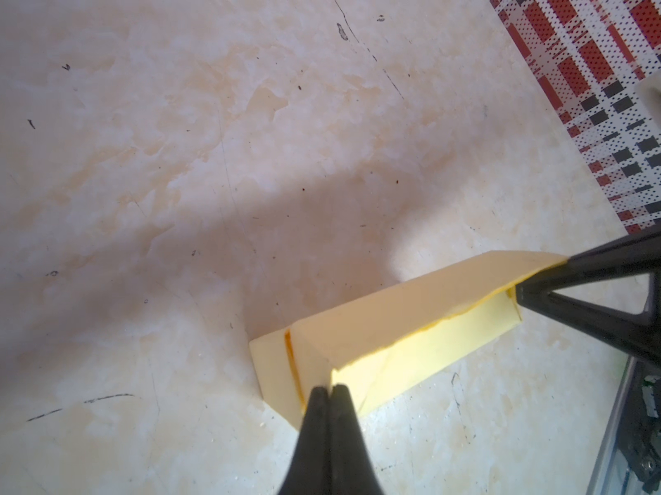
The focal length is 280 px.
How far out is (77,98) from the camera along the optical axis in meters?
0.195

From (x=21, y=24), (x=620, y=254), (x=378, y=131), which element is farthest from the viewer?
(x=378, y=131)

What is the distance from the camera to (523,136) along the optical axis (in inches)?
17.19

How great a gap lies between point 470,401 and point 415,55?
0.392 m

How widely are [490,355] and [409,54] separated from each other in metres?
0.357

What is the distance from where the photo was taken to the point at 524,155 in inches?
16.69

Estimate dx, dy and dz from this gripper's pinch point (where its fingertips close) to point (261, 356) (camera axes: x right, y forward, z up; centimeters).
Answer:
(-4.4, 8.7, -1.6)

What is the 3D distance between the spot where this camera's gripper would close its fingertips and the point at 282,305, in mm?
131

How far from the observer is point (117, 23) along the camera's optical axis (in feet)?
0.717

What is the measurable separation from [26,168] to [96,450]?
0.543 feet

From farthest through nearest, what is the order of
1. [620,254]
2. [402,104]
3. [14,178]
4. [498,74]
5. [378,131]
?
[498,74] → [402,104] → [378,131] → [14,178] → [620,254]

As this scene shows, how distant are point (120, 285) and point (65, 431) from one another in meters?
0.078

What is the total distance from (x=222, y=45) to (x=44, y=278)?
0.725ft

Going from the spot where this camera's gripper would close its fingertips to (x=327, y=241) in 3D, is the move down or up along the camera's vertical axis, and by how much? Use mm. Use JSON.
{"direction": "up", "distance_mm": 55}

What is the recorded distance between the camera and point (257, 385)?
20.0cm

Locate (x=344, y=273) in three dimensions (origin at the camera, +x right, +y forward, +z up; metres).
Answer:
(0.012, 0.249, -0.022)

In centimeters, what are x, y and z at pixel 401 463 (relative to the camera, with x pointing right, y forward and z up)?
(5.8, 23.0, -16.5)

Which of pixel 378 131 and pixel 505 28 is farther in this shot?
pixel 505 28

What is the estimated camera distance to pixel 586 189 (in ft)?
1.577

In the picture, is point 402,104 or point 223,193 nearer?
point 223,193

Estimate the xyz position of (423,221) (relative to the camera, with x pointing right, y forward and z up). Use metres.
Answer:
(0.101, 0.305, 0.027)

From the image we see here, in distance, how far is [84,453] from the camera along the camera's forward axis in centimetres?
15.6

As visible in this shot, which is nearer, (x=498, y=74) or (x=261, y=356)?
(x=261, y=356)

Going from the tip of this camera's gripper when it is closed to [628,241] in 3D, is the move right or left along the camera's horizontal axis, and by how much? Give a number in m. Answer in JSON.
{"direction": "right", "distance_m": 0.155}

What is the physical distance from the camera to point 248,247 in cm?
22.0

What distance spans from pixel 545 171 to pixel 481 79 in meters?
0.169

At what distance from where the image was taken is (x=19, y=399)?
151 millimetres
